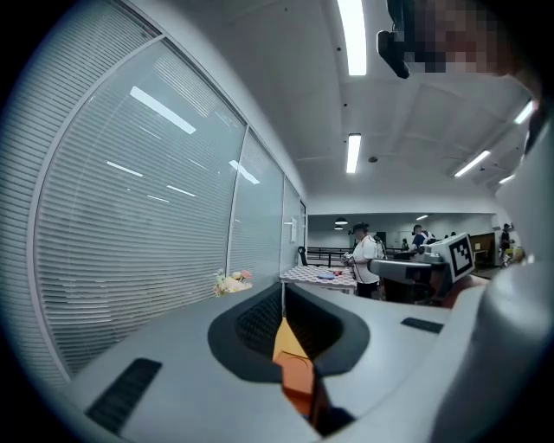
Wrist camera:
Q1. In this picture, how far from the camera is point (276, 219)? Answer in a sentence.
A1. Looking through the camera, point (276, 219) is about 181 centimeters away.

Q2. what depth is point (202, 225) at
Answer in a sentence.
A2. Measured from the camera, point (202, 225) is 76 centimeters away.

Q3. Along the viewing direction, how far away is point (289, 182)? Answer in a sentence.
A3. The depth of point (289, 182) is 240 centimeters.

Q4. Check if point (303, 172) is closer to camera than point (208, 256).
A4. No.

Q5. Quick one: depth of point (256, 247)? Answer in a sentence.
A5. The picture puts point (256, 247) at a depth of 133 centimeters.

